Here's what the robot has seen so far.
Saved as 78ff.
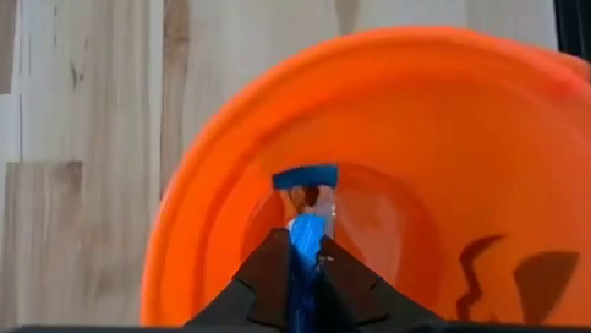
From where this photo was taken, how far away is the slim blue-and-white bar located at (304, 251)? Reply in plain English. 9.0 cm or so.
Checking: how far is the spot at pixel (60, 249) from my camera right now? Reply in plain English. Estimated at 20.6 cm.
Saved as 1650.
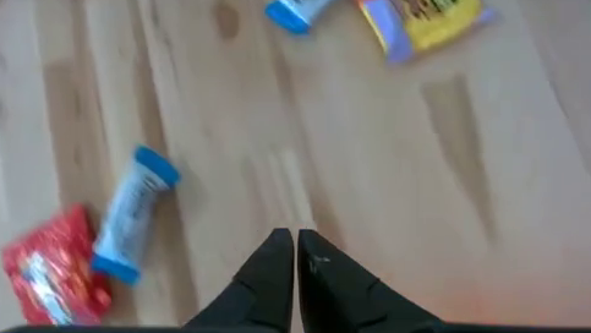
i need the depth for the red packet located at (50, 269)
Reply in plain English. 25.6 cm or so.
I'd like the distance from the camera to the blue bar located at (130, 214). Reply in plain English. It's roughly 24.9 cm from the lens.
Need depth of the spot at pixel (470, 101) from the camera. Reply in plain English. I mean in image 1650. Roughly 27.9 cm.
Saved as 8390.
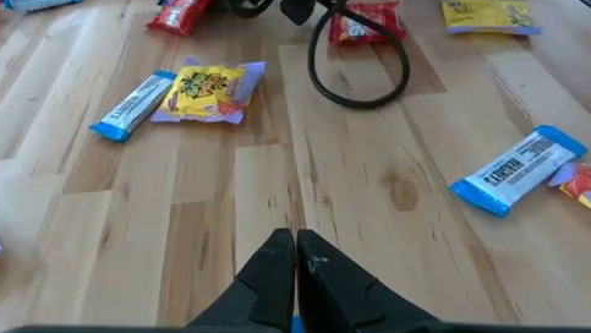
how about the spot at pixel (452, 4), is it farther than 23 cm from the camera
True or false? true
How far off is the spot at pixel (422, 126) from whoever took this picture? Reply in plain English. Roughly 30.9 cm.
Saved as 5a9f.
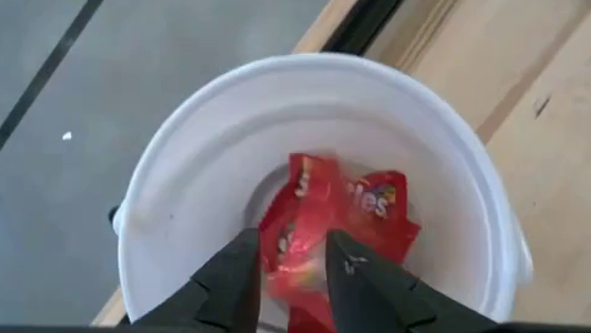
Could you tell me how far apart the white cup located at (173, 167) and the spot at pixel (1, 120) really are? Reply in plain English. Estimated: 181.8 cm.
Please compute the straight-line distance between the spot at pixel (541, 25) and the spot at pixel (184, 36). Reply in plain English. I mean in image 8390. About 35.7 cm apart.
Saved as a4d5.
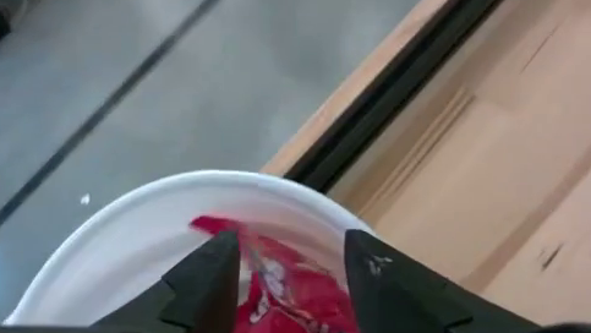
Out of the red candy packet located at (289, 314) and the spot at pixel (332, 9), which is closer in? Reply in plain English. Pretty sure it's the red candy packet located at (289, 314).
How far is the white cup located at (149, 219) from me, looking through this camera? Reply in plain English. I'd say 13.7 cm.
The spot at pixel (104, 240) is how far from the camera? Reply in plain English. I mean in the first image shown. I'd estimate 21.0 cm.
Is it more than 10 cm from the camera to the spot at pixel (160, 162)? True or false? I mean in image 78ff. true
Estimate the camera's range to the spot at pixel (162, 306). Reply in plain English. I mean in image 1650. Somewhere near 25.9 cm.
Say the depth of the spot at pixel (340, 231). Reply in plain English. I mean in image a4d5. Close to 11.8 cm.
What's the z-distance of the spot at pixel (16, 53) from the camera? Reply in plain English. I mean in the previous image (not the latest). The depth is 159.7 cm.
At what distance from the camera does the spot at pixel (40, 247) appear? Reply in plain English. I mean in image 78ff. Its depth is about 20.6 cm.
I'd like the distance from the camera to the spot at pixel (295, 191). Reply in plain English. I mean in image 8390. Its depth is about 26.6 cm.
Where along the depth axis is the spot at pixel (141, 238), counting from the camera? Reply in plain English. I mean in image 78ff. Its depth is about 21.2 cm.
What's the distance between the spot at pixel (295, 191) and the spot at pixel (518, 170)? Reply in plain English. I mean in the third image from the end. Approximately 14.1 cm.
